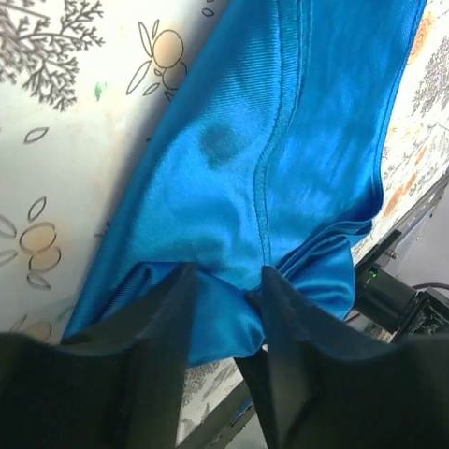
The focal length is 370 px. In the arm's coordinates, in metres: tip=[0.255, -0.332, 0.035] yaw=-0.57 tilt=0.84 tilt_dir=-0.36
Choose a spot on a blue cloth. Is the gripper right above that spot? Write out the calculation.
Blue cloth: pixel (256, 175)
Going straight down, the gripper lands at: (205, 258)
Offset right in the image ≈ 0.031 m
Offset up in the image ≈ 0.026 m
Image right, in the arm's axes = (cos(yaw), sin(yaw)) = (cos(-0.57), sin(-0.57)) = (0.842, -0.540)
Image up, in the arm's axes = (-sin(yaw), cos(yaw)) = (0.540, 0.842)
Move = offset right × image right + offset up × image up = 0.031 × (0.842, -0.540) + 0.026 × (0.540, 0.842) = (0.040, 0.005) m
New position = tip + move = (0.255, -0.332) + (0.040, 0.005) = (0.295, -0.327) m
Length of the move = √(0.040² + 0.005²) = 0.040 m
Lined up (within 0.02 m)? 0.040 ≥ 0.02, so no
